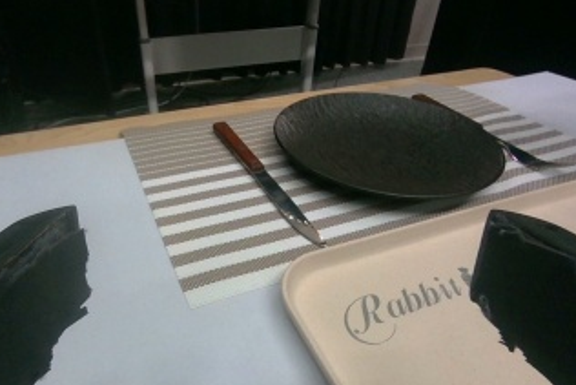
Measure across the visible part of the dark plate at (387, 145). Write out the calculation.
True size: about 20.2 cm
Opposite edges: (274, 127), (503, 163)
Size in pixels = sqrt((503 - 274)^2 + (163 - 127)^2) = 232 px
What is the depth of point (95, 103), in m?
1.674
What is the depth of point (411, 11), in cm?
244.0
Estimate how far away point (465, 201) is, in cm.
32.8
